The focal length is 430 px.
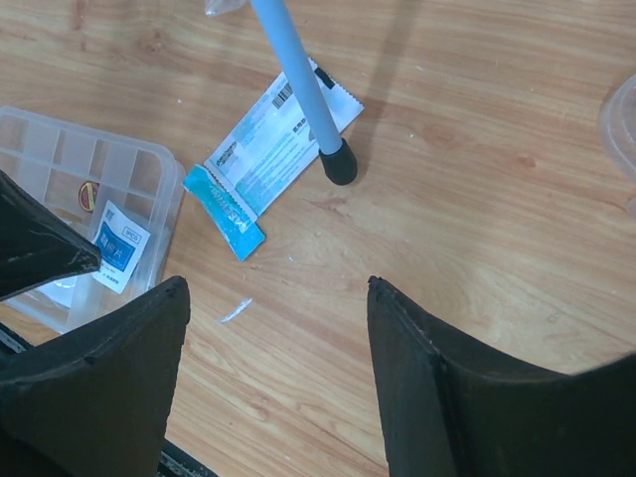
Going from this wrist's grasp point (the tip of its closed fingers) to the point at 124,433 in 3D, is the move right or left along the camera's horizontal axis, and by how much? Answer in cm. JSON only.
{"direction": "left", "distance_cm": 2.7}

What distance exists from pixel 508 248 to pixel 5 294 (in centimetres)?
27.7

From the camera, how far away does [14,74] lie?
1.218 ft

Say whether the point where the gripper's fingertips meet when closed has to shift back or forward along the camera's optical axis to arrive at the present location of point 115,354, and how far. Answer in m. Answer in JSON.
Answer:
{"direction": "back", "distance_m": 0.062}

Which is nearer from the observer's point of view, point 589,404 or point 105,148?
point 589,404

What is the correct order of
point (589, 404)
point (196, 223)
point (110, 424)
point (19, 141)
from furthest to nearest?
point (19, 141)
point (196, 223)
point (110, 424)
point (589, 404)

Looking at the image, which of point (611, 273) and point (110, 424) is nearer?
point (110, 424)

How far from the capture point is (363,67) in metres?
0.267

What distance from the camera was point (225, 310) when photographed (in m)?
0.294

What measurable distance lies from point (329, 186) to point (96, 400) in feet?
0.687

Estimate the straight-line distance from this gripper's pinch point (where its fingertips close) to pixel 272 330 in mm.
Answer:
141

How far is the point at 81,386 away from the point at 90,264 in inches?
8.44

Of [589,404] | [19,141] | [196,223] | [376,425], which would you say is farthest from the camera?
[19,141]

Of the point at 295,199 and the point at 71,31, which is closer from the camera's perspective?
the point at 295,199

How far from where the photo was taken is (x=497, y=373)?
2.72 inches

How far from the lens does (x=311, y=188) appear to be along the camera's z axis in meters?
0.276

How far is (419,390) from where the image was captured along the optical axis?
8.5 centimetres

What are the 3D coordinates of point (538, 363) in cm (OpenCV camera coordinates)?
(11.6, 6.6, 23.2)

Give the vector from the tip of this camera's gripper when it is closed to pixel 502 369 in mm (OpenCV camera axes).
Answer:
(46, 4, -76)

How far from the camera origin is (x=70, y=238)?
0.242m

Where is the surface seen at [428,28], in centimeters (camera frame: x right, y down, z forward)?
(6.5, -12.5, 25.5)

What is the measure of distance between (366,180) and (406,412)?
0.185 m

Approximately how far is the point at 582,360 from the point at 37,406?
245mm

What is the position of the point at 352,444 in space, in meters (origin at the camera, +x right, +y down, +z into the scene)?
(0.021, 0.126, 0.263)

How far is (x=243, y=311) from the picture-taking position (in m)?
0.289

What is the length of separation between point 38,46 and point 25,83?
0.117 feet

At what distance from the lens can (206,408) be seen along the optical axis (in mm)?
296
